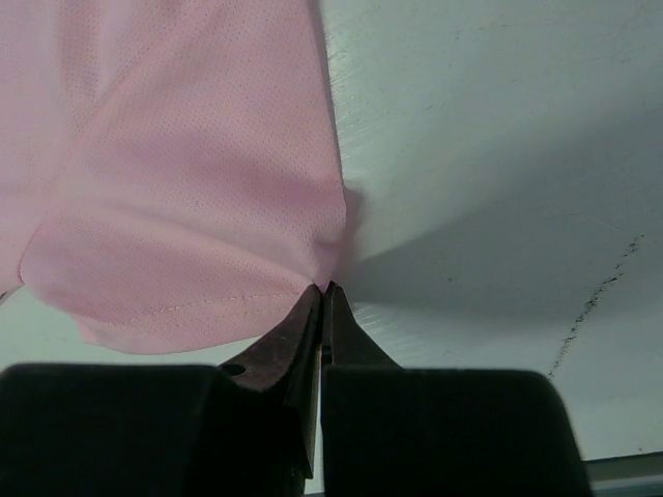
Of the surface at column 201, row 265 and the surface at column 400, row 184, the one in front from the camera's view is the surface at column 400, row 184.
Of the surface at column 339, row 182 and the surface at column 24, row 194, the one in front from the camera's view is the surface at column 339, row 182.
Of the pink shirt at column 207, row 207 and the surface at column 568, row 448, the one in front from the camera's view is the surface at column 568, row 448.
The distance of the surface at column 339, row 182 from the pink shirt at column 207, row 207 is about 4.8 centimeters.
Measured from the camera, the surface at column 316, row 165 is 13.4 centimeters away.
